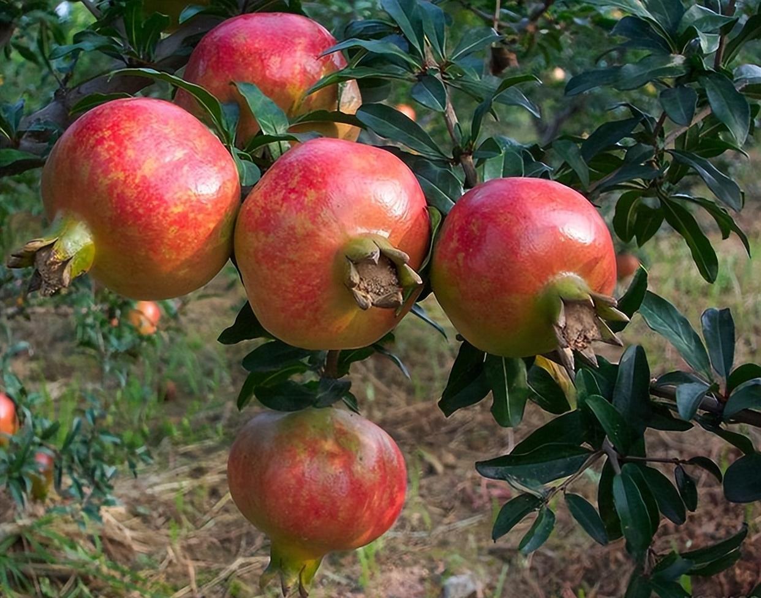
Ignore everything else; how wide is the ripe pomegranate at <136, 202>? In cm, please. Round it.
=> About 9 cm across.
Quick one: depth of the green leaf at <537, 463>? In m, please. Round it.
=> Its depth is about 0.68 m.
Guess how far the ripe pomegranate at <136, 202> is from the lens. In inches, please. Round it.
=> Estimated at 22 in.
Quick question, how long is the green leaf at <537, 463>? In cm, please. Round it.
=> close to 6 cm
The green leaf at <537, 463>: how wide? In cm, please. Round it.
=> 2 cm, roughly.
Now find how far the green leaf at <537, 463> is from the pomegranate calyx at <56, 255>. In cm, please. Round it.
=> roughly 28 cm
